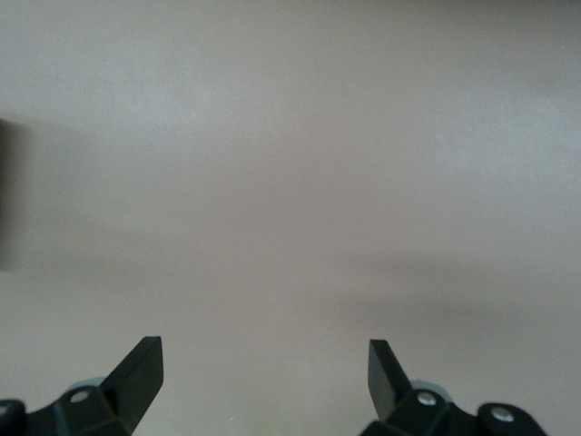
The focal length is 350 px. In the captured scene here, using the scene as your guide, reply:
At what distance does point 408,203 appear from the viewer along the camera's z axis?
1.848 ft

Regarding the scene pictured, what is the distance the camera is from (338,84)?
1.772ft

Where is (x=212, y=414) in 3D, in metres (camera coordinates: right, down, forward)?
(-0.143, 0.349, 0.624)

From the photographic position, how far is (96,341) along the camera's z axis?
0.61 metres

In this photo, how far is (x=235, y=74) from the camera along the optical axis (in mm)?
541

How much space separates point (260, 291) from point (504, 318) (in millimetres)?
413

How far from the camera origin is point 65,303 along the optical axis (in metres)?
0.60

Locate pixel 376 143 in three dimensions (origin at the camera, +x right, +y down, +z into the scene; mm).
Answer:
(131, -118, 551)

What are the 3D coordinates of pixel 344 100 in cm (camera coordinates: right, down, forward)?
(8.0, -18.4, 54.3)

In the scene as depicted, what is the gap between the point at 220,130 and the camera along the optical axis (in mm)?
554

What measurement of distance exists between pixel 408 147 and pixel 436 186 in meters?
0.08

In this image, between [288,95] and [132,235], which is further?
[132,235]

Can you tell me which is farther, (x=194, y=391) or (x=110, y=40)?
(x=194, y=391)

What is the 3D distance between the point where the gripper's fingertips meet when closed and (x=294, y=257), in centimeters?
41.7

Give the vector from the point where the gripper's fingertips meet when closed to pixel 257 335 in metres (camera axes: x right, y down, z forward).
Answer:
(-0.050, 0.139, 0.437)

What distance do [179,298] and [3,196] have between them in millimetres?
336

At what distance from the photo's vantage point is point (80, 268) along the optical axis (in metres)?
0.59

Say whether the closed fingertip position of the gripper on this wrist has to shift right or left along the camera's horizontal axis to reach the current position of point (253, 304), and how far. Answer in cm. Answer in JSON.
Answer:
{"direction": "left", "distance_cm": 5.5}

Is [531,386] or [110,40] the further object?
[531,386]

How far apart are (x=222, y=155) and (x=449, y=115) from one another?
361 millimetres

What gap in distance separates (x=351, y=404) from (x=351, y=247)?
0.28 m

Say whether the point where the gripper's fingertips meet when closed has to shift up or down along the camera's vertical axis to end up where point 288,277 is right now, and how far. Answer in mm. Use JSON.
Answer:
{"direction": "down", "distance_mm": 37}

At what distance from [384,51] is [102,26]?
1.428ft

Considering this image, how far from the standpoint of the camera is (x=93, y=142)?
22.11 inches

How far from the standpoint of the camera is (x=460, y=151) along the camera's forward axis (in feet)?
1.80
